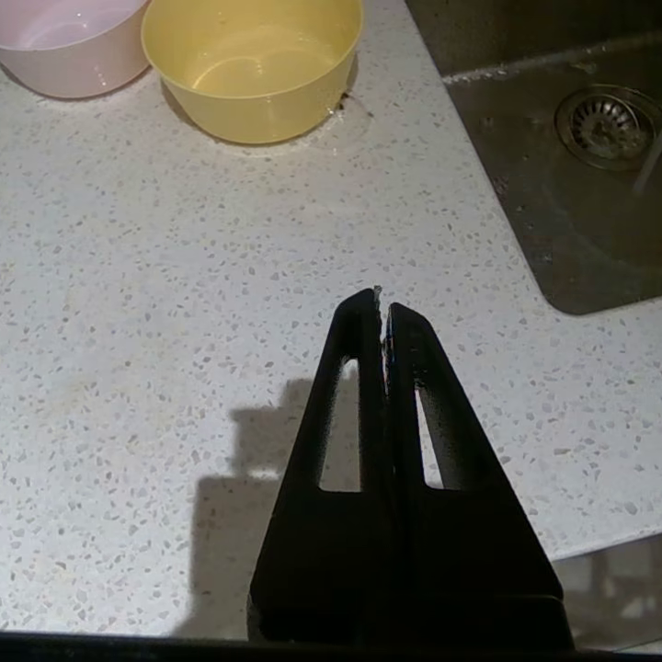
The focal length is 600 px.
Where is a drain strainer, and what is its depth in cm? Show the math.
Location: (609, 118)
Opposite edges: (561, 103), (650, 146)
Span in the image = sqrt((650 - 561)^2 + (146 - 103)^2) = 99 px
True span ≈ 10.5 cm
Distance from the camera = focal length * true span / span in the image = 600 * 10.5 / 99 = 63.6 cm
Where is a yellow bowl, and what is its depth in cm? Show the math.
Location: (249, 56)
Opposite edges: (159, 71), (349, 71)
Span in the image = 349 - 159 = 190 px
True span ≈ 10.8 cm
Distance from the camera = focal length * true span / span in the image = 600 * 10.8 / 190 = 34.1 cm
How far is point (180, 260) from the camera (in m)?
0.321
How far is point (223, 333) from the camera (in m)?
0.302
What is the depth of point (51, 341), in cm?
30.5
